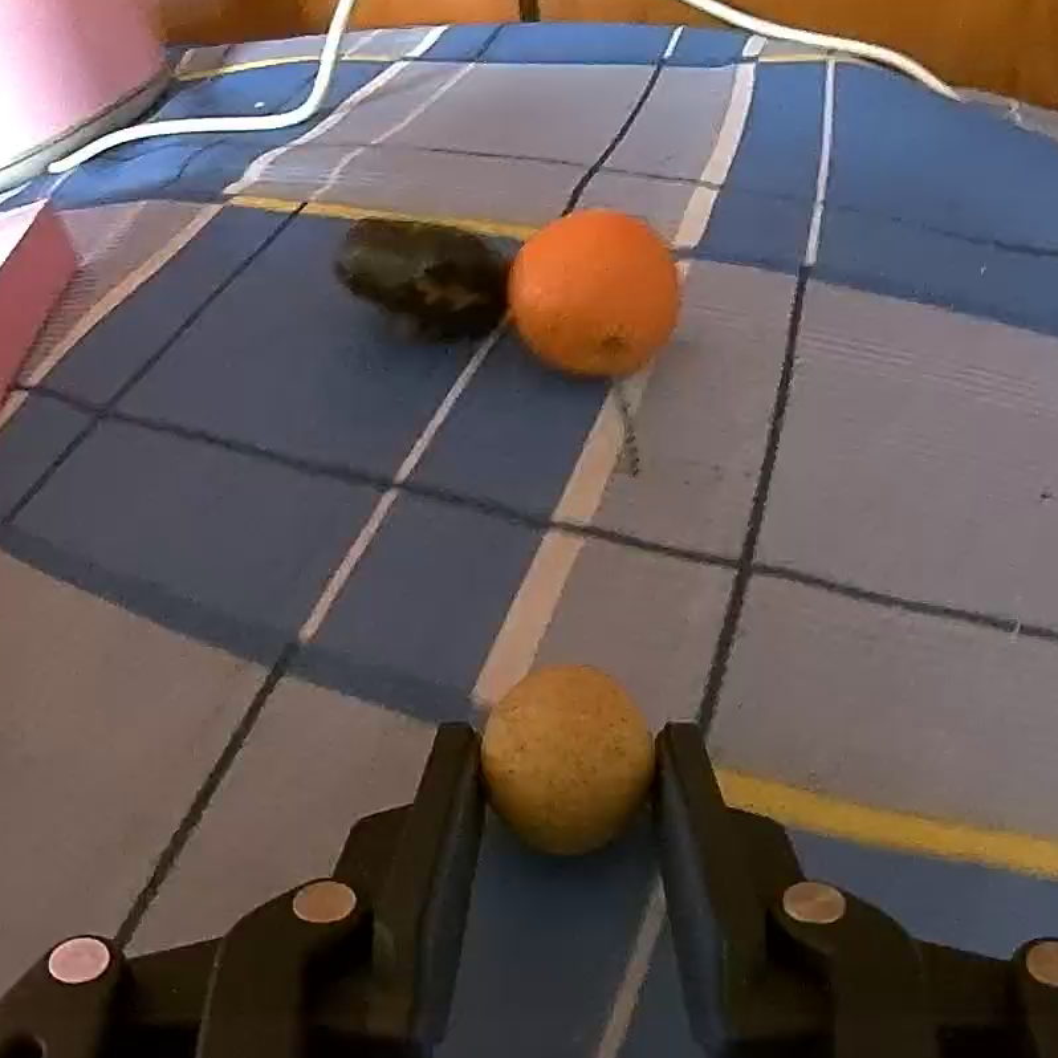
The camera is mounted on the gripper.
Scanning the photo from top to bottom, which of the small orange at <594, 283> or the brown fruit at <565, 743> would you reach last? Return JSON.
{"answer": "the brown fruit"}
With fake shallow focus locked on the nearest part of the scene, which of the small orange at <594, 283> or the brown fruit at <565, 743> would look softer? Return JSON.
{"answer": "the small orange"}
